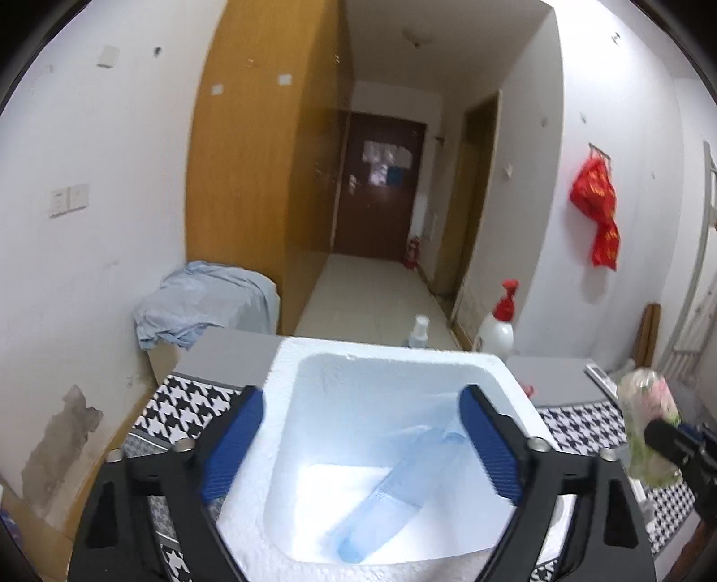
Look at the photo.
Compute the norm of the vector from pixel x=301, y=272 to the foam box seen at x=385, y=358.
Close to 173.5 cm.

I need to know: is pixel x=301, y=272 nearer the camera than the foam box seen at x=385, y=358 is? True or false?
false

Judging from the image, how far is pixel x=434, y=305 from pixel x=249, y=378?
247.2 cm or so.

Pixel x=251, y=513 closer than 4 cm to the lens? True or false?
false

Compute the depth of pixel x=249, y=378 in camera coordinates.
I'd estimate 37.8 cm.

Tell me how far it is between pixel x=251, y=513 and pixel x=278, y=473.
About 3.5 cm, straight-line.

